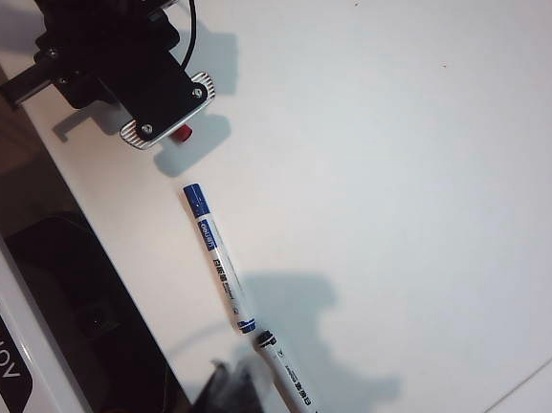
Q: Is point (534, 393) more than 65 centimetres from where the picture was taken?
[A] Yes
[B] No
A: [B] No
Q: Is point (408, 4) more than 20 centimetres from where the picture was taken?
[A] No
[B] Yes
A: [B] Yes
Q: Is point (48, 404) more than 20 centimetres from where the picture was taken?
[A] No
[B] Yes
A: [B] Yes
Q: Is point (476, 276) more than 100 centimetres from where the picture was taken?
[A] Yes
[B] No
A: [B] No
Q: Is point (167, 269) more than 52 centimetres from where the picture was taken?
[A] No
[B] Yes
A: [A] No
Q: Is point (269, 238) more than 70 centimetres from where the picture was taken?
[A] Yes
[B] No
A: [B] No
